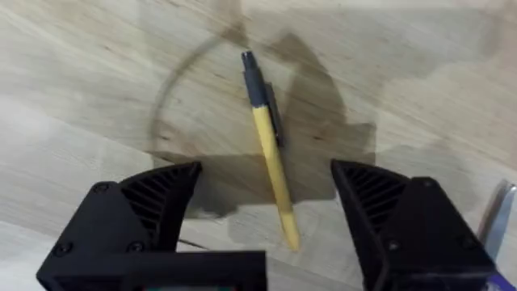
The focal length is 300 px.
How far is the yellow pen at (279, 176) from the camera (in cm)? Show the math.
Actual size ≈ 14.4 cm
Edge pixels: (251, 52), (296, 249)
Size in pixels = √((296 - 251)² + (249 - 52)²) = 202 px
Depth = focal length · actual size / size in pixels = 300 · 14.4 / 202 = 21.4 cm
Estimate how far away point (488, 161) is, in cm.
21.0
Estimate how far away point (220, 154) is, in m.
0.205
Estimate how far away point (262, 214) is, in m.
0.220
